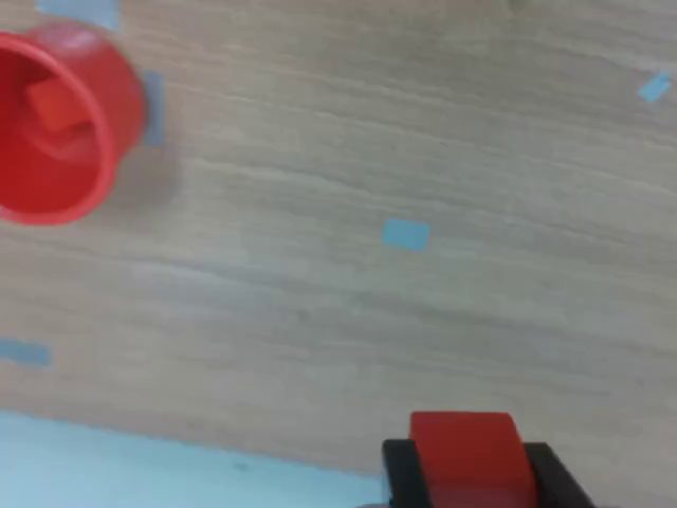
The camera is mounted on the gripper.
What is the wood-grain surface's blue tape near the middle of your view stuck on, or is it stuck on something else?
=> On the wood-grain surface
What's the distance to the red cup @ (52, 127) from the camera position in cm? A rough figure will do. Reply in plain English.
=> 34 centimetres or so.
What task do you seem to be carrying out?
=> Putting red blocks into a cup
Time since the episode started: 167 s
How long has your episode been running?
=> My episode has been running for 167 seconds.
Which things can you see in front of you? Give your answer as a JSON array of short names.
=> ["cup", "block in the cup", "block in the gripper", "gripper fingers", "pieces of tape", "wood-grain surface", "light blue strip along the edge"]
